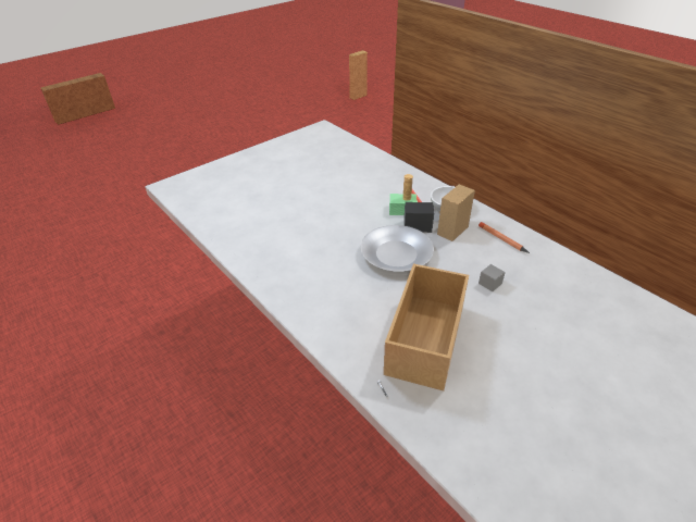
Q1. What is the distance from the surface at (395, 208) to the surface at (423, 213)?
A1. roughly 4 inches

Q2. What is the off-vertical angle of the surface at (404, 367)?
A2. roughly 0 deg

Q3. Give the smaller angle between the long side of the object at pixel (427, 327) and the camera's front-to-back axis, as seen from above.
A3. roughly 20 deg

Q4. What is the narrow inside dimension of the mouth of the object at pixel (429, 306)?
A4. roughly 4 inches

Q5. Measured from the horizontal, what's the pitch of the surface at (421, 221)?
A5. roughly 90 deg

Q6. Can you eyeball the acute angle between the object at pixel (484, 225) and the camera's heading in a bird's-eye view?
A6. roughly 37 deg

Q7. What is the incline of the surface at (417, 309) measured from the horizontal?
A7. roughly 0 deg

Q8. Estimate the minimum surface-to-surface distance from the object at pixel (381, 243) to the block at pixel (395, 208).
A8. roughly 3 inches

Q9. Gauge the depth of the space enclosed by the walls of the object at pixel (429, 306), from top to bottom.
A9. roughly 3 inches

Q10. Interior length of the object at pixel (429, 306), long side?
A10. roughly 7 inches

